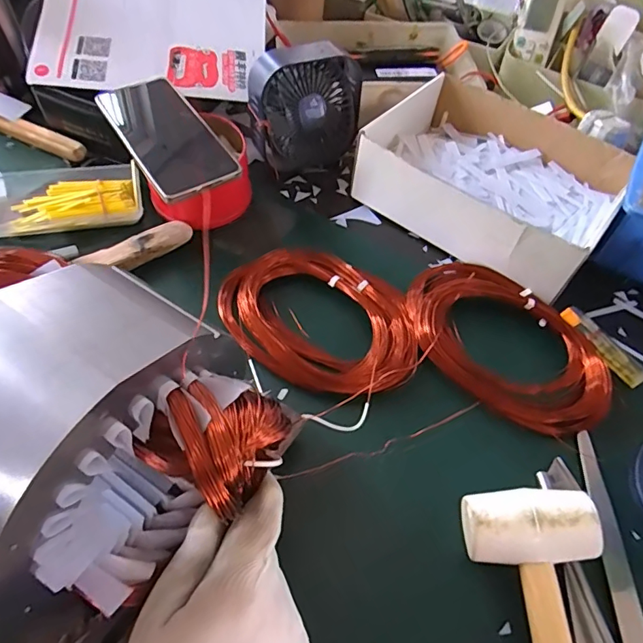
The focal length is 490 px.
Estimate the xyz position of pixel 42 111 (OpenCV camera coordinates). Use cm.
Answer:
(-31.0, -23.3, 54.1)

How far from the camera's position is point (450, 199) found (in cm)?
45.2

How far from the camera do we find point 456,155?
530mm

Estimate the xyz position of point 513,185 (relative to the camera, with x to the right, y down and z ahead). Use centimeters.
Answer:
(20.2, -14.4, 51.4)

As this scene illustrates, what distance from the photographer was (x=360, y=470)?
1.212 ft

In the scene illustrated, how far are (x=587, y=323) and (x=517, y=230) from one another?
11.0 centimetres

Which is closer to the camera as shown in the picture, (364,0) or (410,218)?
(410,218)

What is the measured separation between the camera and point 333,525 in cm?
35.8

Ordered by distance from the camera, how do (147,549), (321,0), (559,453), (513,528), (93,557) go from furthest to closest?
1. (321,0)
2. (559,453)
3. (513,528)
4. (147,549)
5. (93,557)

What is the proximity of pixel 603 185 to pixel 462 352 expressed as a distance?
0.271 meters

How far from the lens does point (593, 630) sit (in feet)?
1.008

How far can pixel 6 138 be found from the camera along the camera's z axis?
1.838 feet

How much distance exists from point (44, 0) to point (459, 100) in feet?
1.549

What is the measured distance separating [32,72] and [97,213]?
174 millimetres

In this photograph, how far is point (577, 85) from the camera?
23.02 inches

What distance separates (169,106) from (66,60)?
4.68 inches

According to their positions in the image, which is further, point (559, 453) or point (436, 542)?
point (559, 453)

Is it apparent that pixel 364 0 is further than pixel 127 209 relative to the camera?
Yes

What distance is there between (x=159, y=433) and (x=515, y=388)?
0.301 meters

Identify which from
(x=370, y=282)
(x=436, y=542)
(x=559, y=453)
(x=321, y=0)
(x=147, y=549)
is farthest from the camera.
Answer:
(x=321, y=0)

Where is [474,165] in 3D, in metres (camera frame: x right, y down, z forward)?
(0.164, -0.168, 0.524)

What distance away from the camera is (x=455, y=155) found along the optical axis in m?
0.530

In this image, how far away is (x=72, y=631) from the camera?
27.4 cm
